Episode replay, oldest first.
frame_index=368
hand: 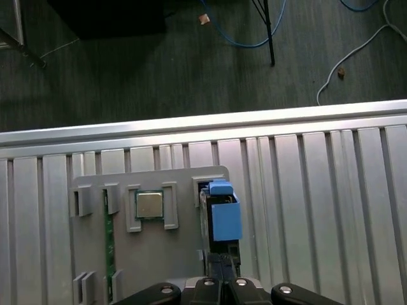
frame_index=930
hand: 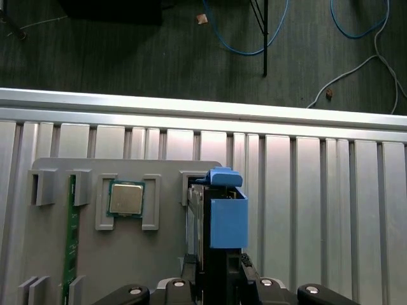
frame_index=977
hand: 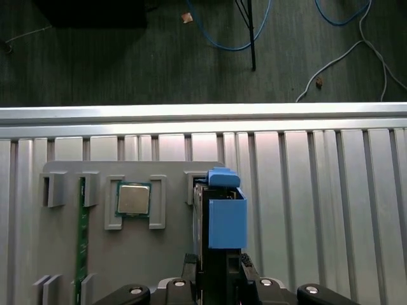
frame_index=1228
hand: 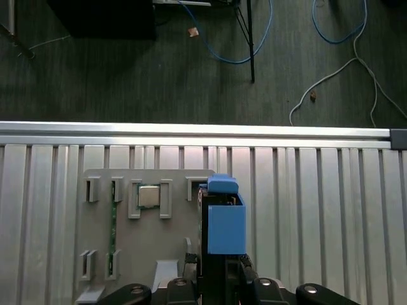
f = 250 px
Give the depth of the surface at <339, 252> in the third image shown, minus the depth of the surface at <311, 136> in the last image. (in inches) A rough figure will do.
-5 inches
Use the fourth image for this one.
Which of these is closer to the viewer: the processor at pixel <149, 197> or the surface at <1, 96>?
The processor at pixel <149, 197>
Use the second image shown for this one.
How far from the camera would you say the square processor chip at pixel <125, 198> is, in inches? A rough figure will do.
10 inches
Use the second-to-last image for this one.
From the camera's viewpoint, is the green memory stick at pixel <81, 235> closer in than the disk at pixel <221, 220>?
Nope
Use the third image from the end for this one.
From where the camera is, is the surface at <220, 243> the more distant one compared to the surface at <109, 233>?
Nope
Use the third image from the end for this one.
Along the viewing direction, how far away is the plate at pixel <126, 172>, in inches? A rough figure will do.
11 inches
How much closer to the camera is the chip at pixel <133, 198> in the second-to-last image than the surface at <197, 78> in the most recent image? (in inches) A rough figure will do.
39 inches
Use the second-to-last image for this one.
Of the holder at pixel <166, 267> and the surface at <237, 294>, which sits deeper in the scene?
The holder at pixel <166, 267>
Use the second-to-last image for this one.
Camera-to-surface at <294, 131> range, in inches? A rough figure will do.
13 inches
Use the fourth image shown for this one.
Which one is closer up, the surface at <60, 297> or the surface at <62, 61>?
The surface at <60, 297>
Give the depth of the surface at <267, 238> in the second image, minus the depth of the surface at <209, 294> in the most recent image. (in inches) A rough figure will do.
6 inches
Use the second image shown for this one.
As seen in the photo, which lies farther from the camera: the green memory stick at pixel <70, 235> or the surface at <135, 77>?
The surface at <135, 77>
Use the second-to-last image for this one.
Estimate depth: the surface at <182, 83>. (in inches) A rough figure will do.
46 inches
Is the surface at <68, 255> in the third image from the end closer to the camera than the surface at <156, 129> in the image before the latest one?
Yep
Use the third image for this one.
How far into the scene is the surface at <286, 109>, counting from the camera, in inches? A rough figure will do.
13 inches
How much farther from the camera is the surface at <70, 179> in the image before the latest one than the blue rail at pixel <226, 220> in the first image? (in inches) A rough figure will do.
4 inches
